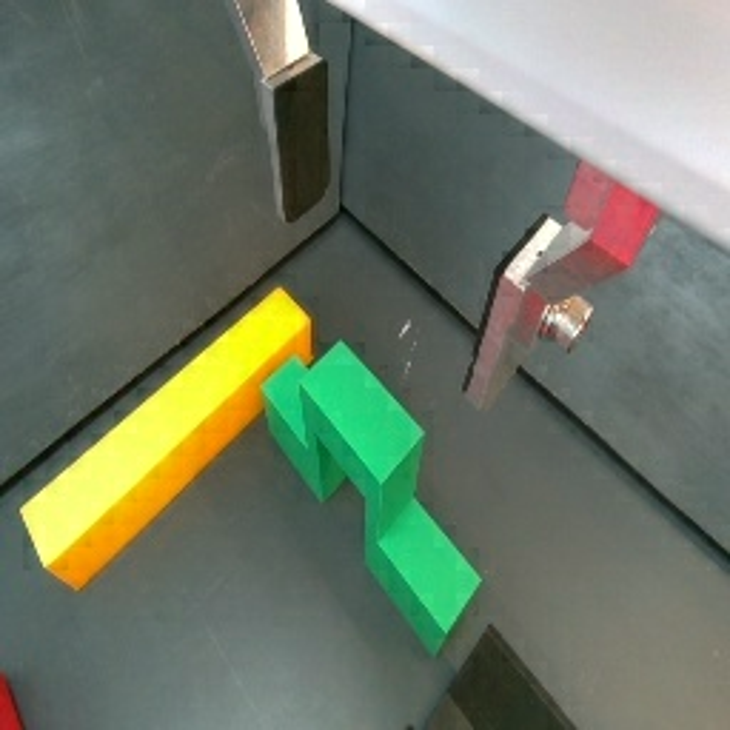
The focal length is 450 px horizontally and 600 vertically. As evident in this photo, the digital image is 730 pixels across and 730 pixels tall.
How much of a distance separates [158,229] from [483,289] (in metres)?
0.246

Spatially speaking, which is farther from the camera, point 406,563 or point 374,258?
point 374,258

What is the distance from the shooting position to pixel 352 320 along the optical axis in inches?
14.98

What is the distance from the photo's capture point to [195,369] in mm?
312

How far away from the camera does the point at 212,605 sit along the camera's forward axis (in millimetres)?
275

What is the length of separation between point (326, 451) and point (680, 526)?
24.3 cm

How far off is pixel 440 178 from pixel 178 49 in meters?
0.188

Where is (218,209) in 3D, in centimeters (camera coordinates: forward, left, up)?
(35.1, 10.9, 9.4)

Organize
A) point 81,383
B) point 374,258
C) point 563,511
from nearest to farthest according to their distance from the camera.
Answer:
point 563,511
point 81,383
point 374,258

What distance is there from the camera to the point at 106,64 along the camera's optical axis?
250mm

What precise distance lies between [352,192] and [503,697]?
0.327 meters

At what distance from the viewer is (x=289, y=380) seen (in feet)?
0.978

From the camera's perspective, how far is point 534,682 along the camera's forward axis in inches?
8.80

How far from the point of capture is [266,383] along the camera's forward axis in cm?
29.6

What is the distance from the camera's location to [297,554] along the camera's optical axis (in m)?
0.290

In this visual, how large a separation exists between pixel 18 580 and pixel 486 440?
320 millimetres

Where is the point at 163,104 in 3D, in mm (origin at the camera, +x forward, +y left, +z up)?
(284, 124, 127)

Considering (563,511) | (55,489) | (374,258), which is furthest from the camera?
(374,258)

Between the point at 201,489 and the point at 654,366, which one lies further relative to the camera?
the point at 201,489

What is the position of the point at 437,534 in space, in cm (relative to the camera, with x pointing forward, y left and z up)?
(25.1, -4.6, -7.0)

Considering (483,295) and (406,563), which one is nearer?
(406,563)

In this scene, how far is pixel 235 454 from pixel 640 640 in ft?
0.904

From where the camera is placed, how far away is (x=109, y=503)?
26.6 centimetres
